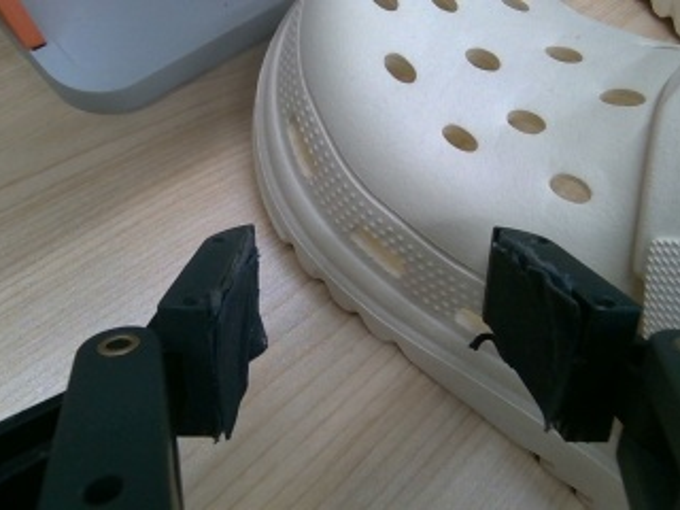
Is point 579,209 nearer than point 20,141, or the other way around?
point 579,209

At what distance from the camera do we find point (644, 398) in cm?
6.7

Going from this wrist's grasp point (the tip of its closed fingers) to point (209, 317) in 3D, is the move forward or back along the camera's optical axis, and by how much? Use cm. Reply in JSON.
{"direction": "back", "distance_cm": 4.1}

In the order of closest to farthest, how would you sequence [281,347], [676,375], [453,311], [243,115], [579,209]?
[676,375]
[579,209]
[453,311]
[281,347]
[243,115]

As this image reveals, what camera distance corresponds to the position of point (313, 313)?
6.15 inches

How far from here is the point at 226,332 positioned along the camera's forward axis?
0.076 metres

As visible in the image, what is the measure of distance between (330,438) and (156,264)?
0.080 meters

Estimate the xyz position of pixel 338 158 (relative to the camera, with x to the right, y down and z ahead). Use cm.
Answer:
(0.0, -2.6, 12.7)

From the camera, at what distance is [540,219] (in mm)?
108

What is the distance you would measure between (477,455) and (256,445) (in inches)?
2.81

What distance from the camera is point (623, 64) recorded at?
115 millimetres

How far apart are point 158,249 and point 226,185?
0.109 ft

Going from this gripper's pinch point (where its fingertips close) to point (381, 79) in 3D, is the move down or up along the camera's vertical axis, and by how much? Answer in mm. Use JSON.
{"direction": "up", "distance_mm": 48}

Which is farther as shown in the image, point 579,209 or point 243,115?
point 243,115

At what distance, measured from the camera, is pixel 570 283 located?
0.075 meters

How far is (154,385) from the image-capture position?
60 millimetres

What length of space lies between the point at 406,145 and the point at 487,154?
20mm

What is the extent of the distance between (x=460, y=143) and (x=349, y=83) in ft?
0.108

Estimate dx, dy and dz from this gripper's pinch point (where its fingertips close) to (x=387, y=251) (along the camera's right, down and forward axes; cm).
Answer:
(0.6, -0.3, 1.8)

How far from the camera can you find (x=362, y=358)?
0.154 metres

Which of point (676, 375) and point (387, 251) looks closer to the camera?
point (676, 375)

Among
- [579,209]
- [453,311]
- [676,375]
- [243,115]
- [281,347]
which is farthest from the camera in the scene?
[243,115]

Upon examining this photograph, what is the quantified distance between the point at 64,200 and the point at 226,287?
0.107 meters

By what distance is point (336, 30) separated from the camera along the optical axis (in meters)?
0.123

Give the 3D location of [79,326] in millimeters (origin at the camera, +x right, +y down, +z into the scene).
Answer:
(-81, 22, 140)

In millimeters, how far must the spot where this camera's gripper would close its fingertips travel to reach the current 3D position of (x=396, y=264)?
21

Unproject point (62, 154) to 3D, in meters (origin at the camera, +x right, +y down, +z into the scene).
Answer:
(-0.097, -0.035, 0.158)
